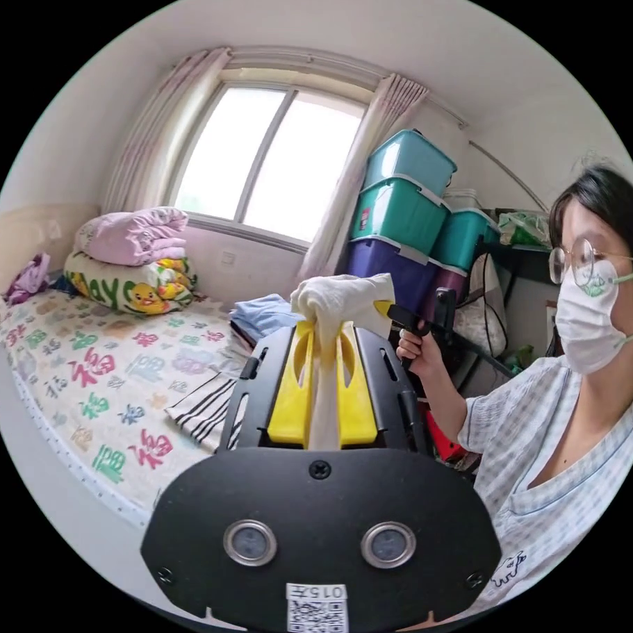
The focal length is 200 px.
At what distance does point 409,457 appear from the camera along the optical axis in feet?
0.151

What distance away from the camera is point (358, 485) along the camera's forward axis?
4.1cm

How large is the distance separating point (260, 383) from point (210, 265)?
1455 millimetres

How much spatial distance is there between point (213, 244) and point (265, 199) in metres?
0.525

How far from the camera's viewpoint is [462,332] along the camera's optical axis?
714 mm

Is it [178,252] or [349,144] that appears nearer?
[178,252]

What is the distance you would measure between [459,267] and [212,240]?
4.954ft

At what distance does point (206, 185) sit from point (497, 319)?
212.2 centimetres

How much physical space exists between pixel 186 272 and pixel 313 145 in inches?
52.29

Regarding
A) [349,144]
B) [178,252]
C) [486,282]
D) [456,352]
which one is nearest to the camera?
[486,282]

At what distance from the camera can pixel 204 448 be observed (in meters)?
0.390

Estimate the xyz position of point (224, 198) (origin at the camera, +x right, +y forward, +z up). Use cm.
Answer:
(-75.8, 131.5, 95.3)

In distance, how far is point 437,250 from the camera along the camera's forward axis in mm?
868

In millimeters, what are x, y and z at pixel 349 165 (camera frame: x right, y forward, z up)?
(194, 988, 943)

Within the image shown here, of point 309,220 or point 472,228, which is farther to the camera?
point 309,220

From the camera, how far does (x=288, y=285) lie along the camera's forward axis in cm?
133.5

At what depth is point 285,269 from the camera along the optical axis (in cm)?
131.0

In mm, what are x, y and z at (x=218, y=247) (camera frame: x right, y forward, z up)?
(-697, 1237, 489)

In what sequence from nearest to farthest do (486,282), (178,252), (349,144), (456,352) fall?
(486,282), (456,352), (178,252), (349,144)

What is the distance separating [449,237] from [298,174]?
115.8 centimetres

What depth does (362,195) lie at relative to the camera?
102.5cm

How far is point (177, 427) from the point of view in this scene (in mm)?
407

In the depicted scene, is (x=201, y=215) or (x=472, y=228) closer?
(x=472, y=228)
